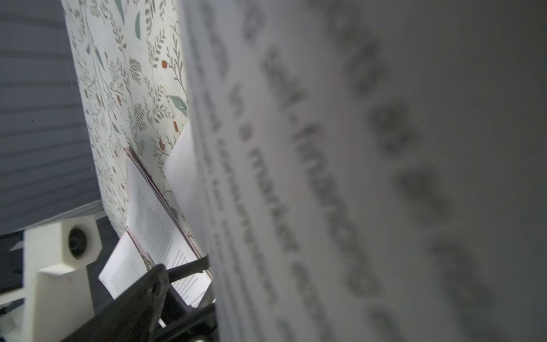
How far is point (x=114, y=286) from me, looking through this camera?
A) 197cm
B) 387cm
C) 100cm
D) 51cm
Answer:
D) 51cm
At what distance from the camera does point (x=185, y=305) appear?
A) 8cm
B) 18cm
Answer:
B) 18cm
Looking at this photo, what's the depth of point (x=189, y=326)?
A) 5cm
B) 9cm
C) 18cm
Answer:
B) 9cm
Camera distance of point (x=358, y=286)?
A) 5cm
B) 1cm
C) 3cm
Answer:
A) 5cm
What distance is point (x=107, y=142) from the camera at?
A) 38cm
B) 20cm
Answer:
A) 38cm
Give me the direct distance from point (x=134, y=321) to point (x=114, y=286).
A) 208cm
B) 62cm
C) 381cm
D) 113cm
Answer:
B) 62cm
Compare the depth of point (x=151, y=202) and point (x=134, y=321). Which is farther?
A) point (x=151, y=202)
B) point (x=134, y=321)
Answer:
A) point (x=151, y=202)
